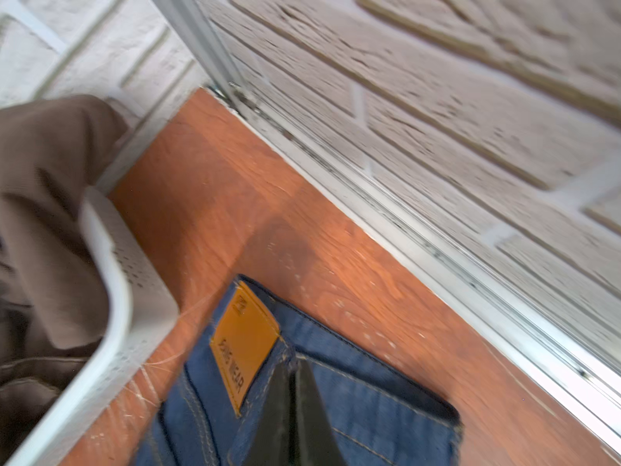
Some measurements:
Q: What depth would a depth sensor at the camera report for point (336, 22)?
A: About 5.4 inches
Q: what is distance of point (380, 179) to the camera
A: About 11.0 inches
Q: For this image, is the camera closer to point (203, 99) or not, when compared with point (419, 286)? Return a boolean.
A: False
